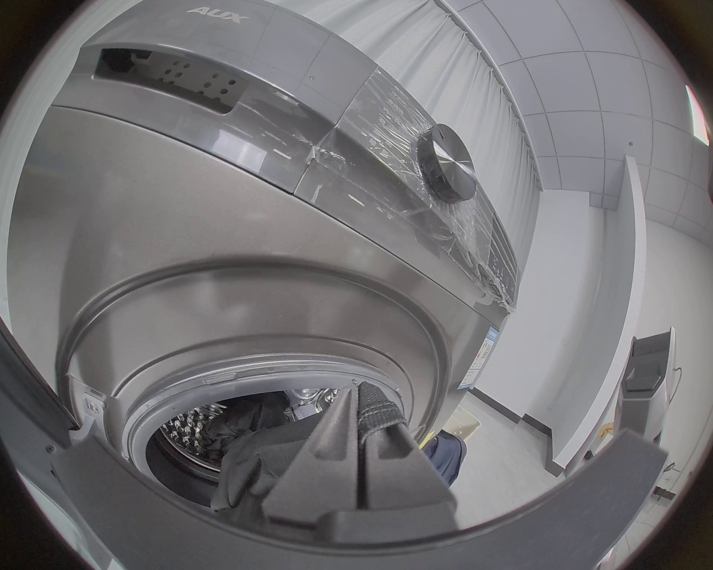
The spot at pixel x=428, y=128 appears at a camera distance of 11.6 cm.
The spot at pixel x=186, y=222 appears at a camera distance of 6.8 cm.
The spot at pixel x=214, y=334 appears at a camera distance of 9.6 cm.
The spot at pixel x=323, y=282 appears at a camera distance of 12.0 cm.
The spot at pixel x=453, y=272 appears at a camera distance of 16.4 cm.
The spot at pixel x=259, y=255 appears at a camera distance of 8.9 cm.
